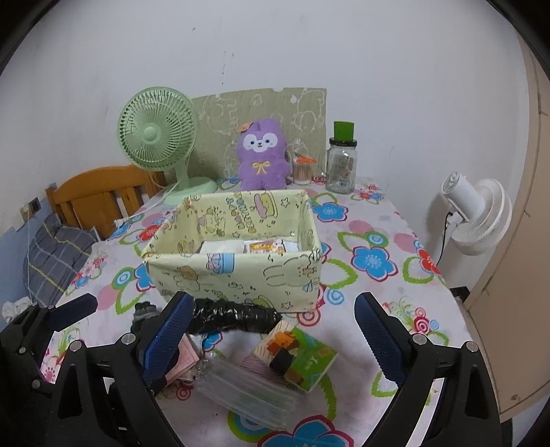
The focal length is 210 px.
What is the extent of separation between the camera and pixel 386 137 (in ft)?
1.793

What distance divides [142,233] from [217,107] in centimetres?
42.5

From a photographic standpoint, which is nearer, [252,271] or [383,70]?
[252,271]

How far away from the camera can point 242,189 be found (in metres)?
0.556

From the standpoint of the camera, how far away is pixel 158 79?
475mm

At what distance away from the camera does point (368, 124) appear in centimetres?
53.5

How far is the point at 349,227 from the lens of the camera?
397mm

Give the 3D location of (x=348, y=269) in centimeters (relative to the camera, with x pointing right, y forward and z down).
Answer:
(11.5, 30.6, 5.1)

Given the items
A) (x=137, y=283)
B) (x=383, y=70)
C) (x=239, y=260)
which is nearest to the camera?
(x=239, y=260)

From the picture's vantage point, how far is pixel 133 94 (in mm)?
496

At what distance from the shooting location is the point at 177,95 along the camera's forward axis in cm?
35.9

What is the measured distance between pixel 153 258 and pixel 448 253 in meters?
1.157

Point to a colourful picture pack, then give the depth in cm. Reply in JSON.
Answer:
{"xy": [295, 354], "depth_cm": 18.1}

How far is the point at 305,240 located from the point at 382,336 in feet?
0.578

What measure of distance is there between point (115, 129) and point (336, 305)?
0.895 metres

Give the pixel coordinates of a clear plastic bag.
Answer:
(248, 388)

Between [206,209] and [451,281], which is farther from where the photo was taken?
[451,281]

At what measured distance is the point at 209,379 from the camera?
18.0 cm

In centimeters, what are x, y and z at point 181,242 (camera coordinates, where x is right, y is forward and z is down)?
(-13.4, 29.0, 1.1)
